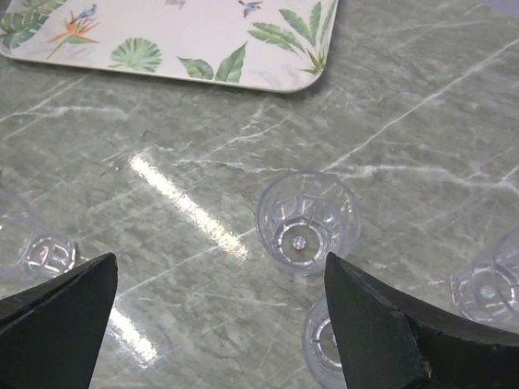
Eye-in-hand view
Do I correct left or right to get aligned with the marble at (149, 169)? -> left
Is the leaf-print tray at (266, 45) inside 20 cm of the manipulator's finger tips? -> no
Along the approach direction, how far must the gripper still advance to reach the marble at (149, 169) in cm? Number only. -> 23
